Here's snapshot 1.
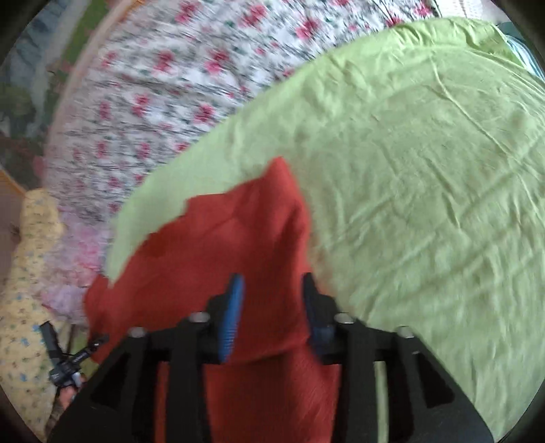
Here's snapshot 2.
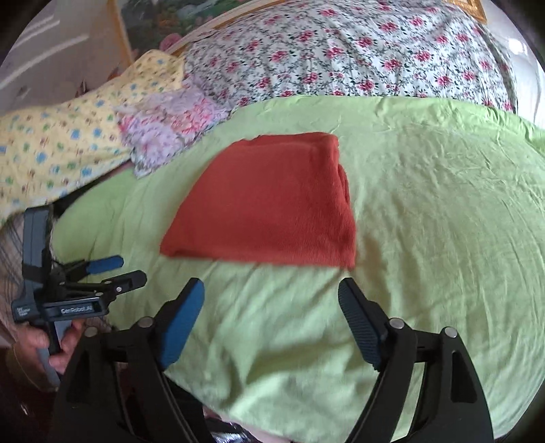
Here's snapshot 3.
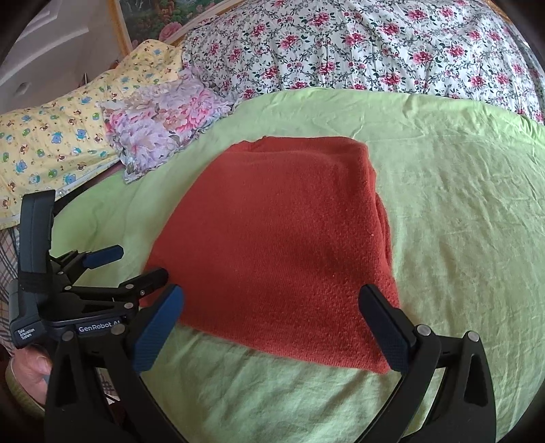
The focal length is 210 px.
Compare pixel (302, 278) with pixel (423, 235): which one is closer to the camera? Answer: pixel (302, 278)
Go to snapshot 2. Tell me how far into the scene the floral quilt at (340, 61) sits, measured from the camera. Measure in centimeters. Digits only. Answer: 43.9
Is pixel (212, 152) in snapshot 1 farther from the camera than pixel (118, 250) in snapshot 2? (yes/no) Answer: Yes
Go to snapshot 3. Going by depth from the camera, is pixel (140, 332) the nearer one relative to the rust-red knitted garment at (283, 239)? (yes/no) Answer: Yes
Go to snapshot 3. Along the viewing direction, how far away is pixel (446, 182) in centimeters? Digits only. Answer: 20.3
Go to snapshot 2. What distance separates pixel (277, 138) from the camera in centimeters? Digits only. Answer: 36.2
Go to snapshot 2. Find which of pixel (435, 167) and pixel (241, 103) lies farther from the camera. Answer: pixel (241, 103)
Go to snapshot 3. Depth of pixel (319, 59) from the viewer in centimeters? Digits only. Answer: 40.1
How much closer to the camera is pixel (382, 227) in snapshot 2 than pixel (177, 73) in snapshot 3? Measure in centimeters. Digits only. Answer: 29.8
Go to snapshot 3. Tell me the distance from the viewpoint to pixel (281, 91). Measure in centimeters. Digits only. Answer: 49.9
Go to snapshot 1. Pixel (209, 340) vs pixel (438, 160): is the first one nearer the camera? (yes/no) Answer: Yes
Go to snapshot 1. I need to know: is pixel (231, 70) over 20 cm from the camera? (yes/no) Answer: Yes
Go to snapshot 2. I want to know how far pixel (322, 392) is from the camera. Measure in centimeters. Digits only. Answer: 11.5
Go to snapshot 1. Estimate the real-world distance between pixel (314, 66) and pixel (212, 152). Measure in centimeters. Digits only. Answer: 23.5
